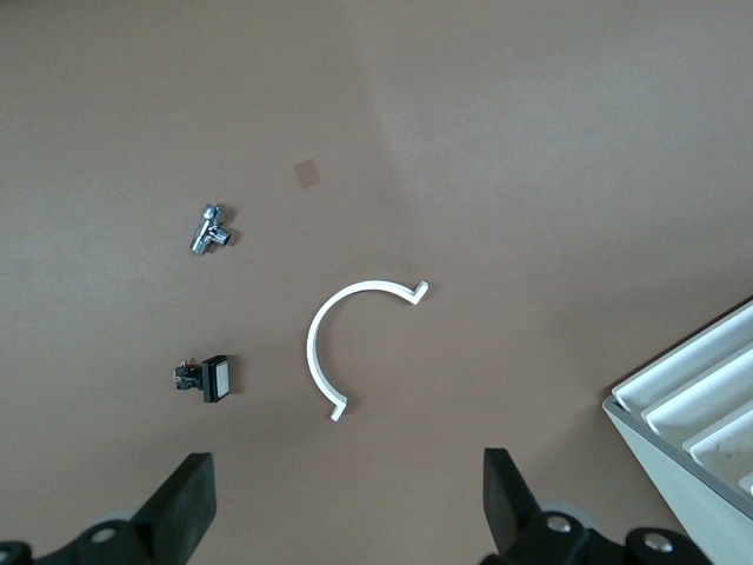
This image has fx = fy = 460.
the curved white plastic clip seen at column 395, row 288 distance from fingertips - 37.5 cm.
